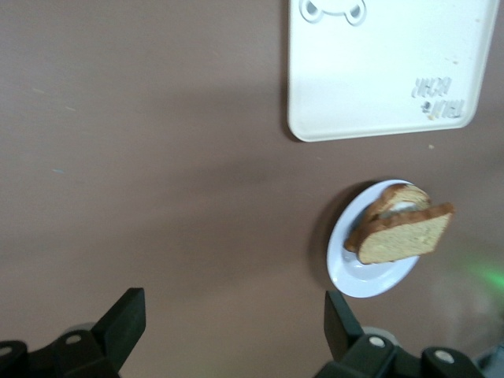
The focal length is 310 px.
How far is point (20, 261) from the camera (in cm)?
35.2
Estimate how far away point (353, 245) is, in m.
0.505
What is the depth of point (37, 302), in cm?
37.2
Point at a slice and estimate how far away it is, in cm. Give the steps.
Position in the image: (408, 234)
Edge pixels: (359, 245), (448, 225)
Size in pixels = √((448 − 359)² + (245 − 225)²) = 91 px
Actual size ≈ 14.3 cm
Depth = focal length × actual size ÷ size in pixels = 310 × 14.3 ÷ 91 = 48.7 cm
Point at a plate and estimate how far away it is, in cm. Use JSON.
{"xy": [357, 279], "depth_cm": 54.2}
